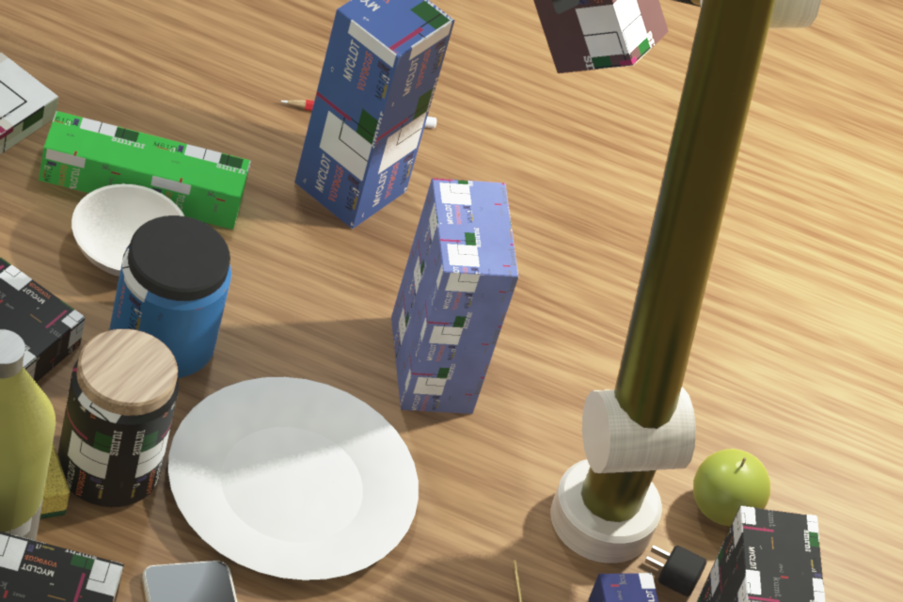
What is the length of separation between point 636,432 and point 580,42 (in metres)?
0.334

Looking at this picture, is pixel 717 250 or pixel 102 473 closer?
pixel 102 473

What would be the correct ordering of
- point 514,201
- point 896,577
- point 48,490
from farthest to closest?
1. point 514,201
2. point 896,577
3. point 48,490

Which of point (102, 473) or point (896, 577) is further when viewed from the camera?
point (896, 577)

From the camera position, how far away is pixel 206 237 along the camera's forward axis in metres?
2.447

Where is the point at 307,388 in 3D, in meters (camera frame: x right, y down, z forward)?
(-0.117, 0.071, 2.495)

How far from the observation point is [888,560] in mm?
2520

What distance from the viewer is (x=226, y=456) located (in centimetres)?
244.6

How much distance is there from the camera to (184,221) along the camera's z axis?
2.453 meters

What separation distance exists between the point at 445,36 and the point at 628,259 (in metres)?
0.286

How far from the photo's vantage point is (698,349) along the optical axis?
262.9cm

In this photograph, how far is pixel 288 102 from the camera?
271.3 centimetres

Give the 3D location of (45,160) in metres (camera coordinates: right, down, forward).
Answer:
(-0.341, -0.118, 2.581)

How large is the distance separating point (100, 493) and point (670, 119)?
2.335 feet

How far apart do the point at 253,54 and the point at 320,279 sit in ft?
0.874

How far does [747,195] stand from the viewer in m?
2.763

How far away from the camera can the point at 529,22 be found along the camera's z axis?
9.361 ft
